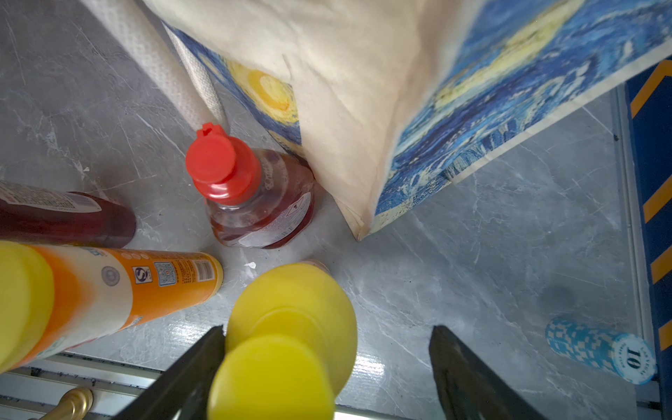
What's the planar correction from the current tool axis to the orange yellow-capped bottle at x=75, y=293, in centimetres?
left 12.4 cm, then up 0.1 cm
What's the remaining forward stroke to the orange yellow-capped bottle at x=75, y=293, in centimetres?
around 2.0 cm
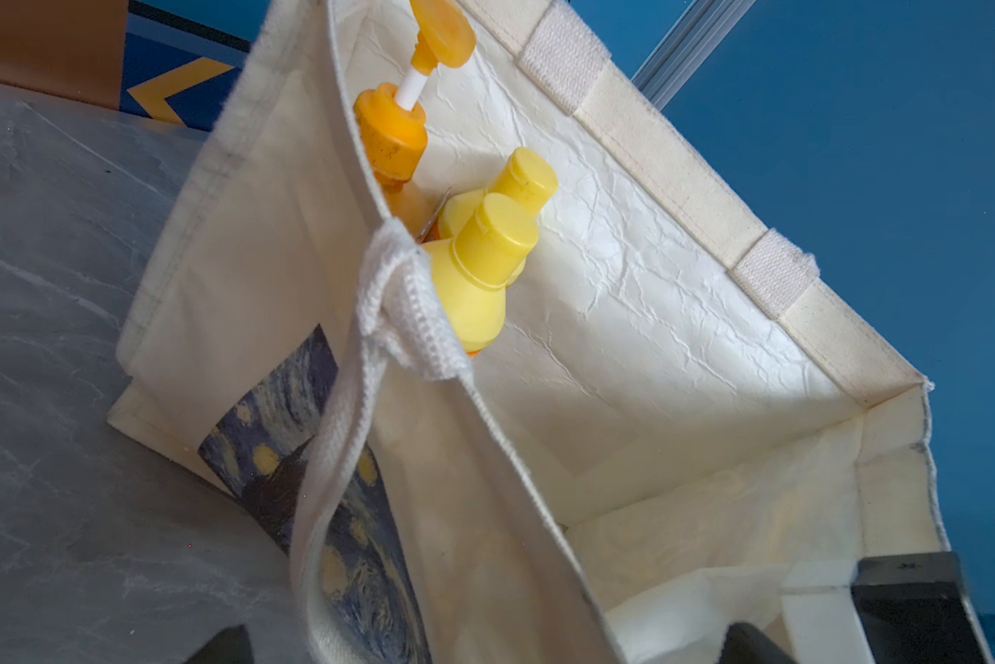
What's the planar correction from the current tool axis to the orange dish soap bottle at x=387, y=110, in centimetres?
left 4.6 cm, then up 8.9 cm
What's the remaining forward stroke to the shopping bag at x=629, y=386, in centimetres?
around 23.0 cm
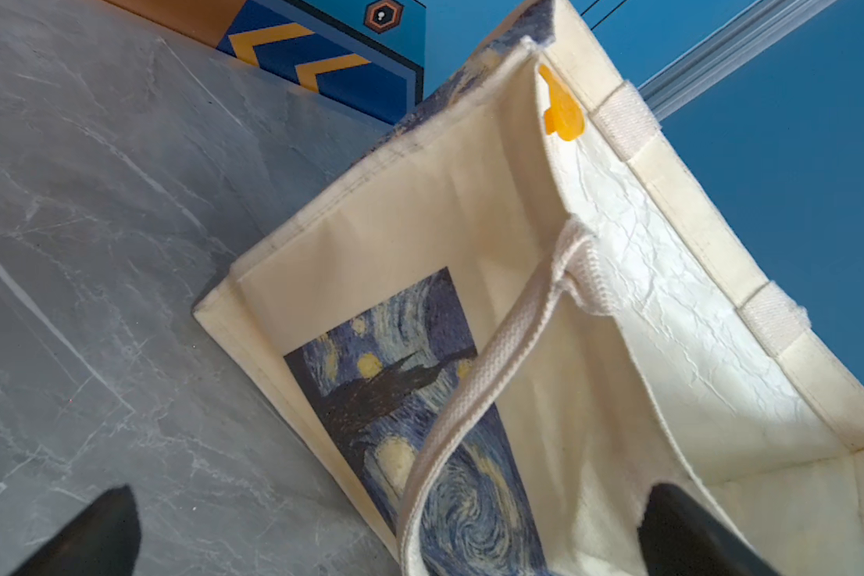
What's the remaining forward stroke to the cream shopping bag at x=539, y=302, in centimetres?
around 9.5 cm
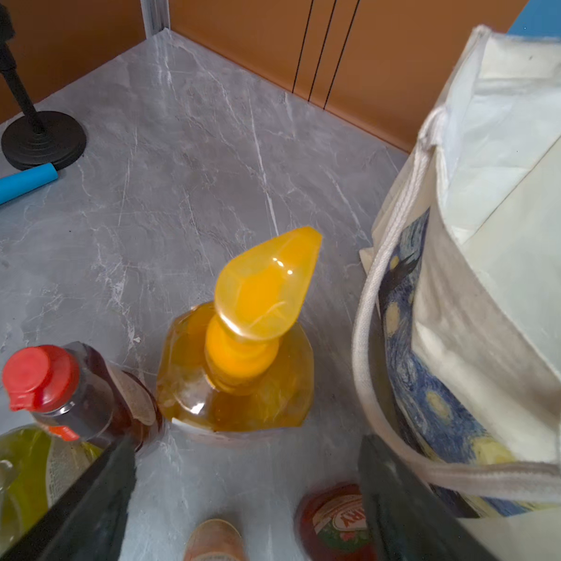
What's the remaining forward stroke to the orange dish soap bottle at x=236, y=363, in centimetres?
around 4.4 cm
